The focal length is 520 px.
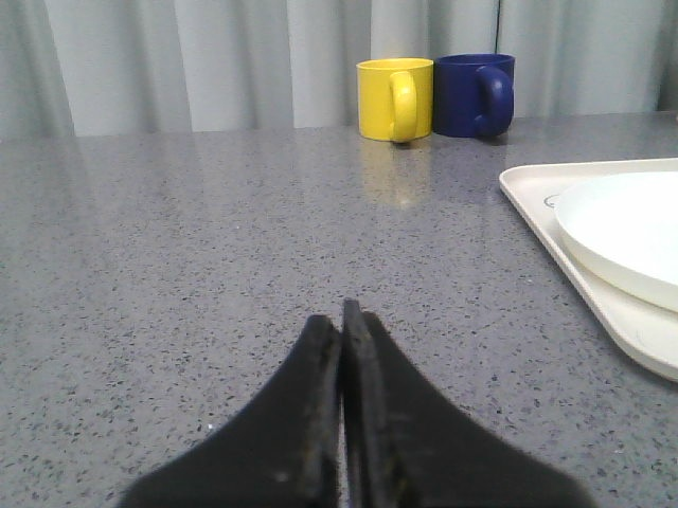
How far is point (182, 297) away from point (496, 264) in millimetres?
188

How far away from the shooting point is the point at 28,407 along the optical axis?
0.224 meters

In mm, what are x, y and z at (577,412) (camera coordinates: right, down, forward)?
(94, 72, 206)

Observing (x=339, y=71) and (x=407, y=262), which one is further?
(x=339, y=71)

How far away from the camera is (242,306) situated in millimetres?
288

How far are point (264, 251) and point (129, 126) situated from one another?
1.428ft

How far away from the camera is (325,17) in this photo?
24.80 inches

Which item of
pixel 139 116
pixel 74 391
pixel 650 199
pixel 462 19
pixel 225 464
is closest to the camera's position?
pixel 225 464

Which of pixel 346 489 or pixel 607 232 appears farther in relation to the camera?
pixel 607 232

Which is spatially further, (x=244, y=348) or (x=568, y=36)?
(x=568, y=36)

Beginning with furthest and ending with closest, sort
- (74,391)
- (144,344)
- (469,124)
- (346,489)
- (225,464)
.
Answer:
(469,124)
(144,344)
(74,391)
(346,489)
(225,464)

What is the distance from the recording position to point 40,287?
12.62 inches

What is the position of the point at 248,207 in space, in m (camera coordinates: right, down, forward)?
(-0.075, -0.018, 0.424)

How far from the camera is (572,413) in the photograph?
0.206 metres

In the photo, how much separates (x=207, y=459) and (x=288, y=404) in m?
0.018

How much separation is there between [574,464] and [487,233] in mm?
193

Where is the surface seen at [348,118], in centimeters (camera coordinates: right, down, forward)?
(1.1, -14.9, 68.5)

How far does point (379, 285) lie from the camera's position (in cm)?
30.2

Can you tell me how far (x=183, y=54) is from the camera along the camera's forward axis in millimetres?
647

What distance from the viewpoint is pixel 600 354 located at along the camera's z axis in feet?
0.779

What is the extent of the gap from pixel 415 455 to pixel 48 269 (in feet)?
1.117

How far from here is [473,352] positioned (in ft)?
0.795

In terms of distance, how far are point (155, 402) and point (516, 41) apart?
583 millimetres
